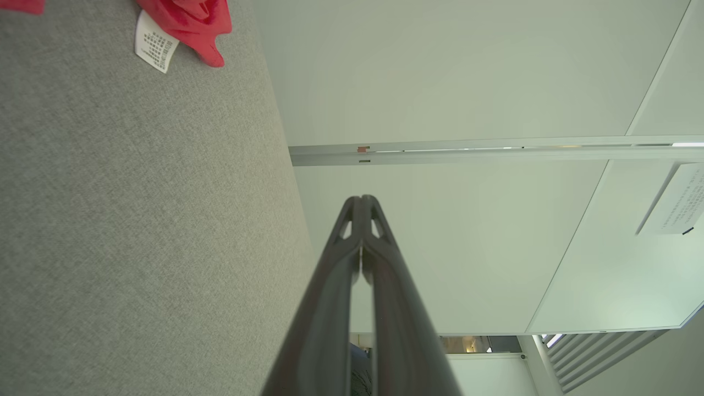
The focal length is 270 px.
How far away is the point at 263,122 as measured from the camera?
33.6 centimetres

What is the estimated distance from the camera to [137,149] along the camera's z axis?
164mm

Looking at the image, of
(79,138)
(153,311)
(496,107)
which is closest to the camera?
(79,138)

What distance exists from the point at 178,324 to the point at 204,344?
43 millimetres

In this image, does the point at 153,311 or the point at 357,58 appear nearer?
the point at 153,311

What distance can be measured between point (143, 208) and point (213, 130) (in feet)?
0.31

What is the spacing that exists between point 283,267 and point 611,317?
153.1 centimetres

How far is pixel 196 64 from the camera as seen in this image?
21.2 cm

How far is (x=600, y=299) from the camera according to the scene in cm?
107.9

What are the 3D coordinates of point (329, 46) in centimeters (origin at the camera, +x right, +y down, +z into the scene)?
(-5.1, -34.6, 64.4)

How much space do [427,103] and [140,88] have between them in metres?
0.66

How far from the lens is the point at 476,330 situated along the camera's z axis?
127.5cm

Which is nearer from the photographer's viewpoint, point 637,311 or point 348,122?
point 348,122

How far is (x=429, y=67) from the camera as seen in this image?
65.7 cm

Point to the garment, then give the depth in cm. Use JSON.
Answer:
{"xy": [190, 21], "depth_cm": 17.7}

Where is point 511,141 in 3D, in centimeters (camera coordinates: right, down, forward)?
(44.8, -13.5, 74.2)

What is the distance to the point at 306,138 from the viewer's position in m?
0.79

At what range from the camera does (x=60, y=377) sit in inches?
4.91
